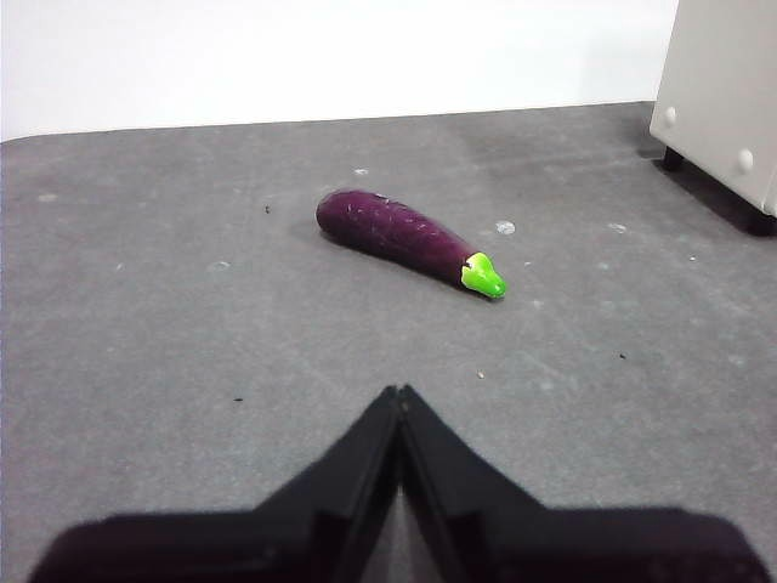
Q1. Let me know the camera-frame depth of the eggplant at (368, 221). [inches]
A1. Its depth is about 15.8 in.

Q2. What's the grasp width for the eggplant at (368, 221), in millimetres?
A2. Close to 38 mm.

